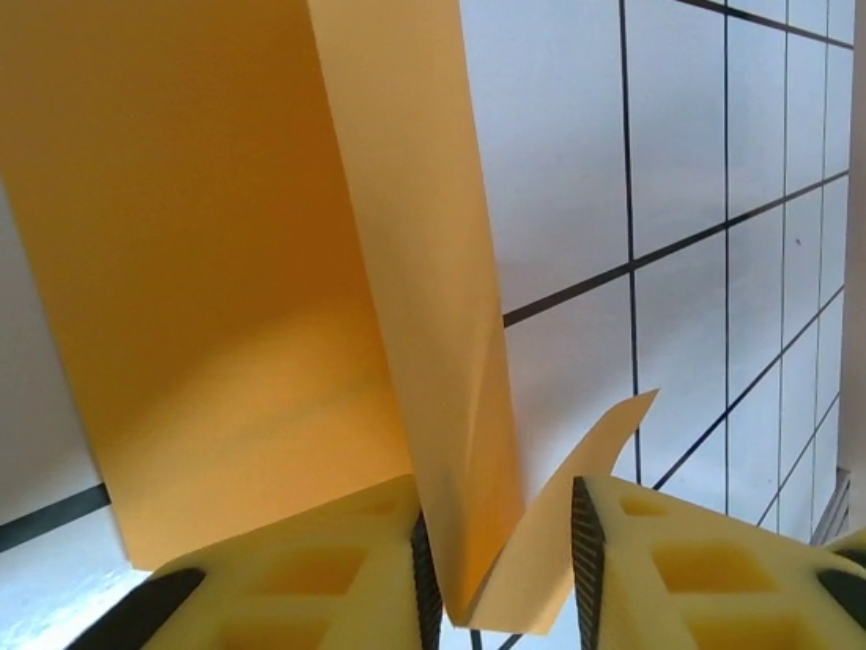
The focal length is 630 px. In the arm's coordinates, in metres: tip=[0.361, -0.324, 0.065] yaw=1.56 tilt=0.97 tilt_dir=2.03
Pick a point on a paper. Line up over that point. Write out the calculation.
Paper: pixel (240, 161)
Where the gripper would land: (299, 430)
Gap right in the picture ≈ -0.012 m
Gap up in the picture ≈ 0.053 m
Picture right, in the arm's axes = (cos(yaw), sin(yaw)) = (cos(1.56), sin(1.56)) = (0.011, 1.000)
Picture up, in the arm's axes = (-sin(yaw), cos(yaw)) = (-1.000, 0.011)
Move = gap right × picture right + gap up × picture up = -0.012 × (0.011, 1.000) + 0.053 × (-1.000, 0.011) = (-0.053, -0.011) m
Target = tip + move = (0.361, -0.324) + (-0.053, -0.011) = (0.308, -0.335) m
Length of the move = √((-0.053)² + (-0.011)²) = 0.054 m
Already lined up (within 0.02 m)? 0.054 ≥ 0.02, so no
